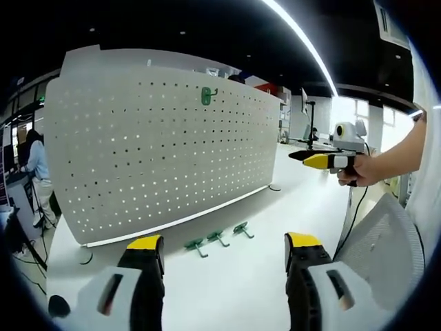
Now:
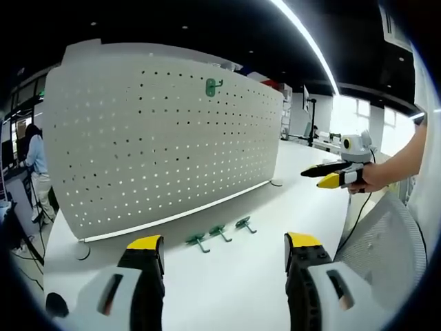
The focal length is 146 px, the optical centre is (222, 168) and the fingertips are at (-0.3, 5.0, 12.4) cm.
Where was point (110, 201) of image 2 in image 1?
[111, 208]
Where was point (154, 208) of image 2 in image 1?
[154, 215]
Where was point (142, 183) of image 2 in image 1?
[141, 191]
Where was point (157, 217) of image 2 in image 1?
[157, 223]
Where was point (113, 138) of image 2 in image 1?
[112, 148]
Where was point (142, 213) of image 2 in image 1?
[142, 219]
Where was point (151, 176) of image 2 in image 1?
[150, 184]
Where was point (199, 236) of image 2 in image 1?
[197, 242]
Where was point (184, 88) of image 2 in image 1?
[180, 98]
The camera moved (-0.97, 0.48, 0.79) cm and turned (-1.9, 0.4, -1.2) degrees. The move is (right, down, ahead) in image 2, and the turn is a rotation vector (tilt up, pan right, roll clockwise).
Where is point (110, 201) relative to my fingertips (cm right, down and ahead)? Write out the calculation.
In image 1: (111, 208)
Lens distortion: too large to triangulate
Estimated depth ≈ 22.5 cm
Right of the camera ≈ -22.7 cm
Down from the camera ≈ 6.5 cm
Offset = (right, down, depth) - fingertips = (-22.7, 6.5, 22.5) - (-0.3, 5.0, 12.4) = (-22.4, 1.5, 10.1) cm
Between the fingers? no
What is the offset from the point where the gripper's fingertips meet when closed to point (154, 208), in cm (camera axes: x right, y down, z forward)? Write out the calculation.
In image 1: (154, 215)
Lens distortion: too large to triangulate
Estimated depth ≈ 30.0 cm
Right of the camera ≈ -15.6 cm
Down from the camera ≈ 9.1 cm
Offset = (right, down, depth) - fingertips = (-15.6, 9.1, 30.0) - (-0.3, 5.0, 12.4) = (-15.3, 4.1, 17.6) cm
Between the fingers? no
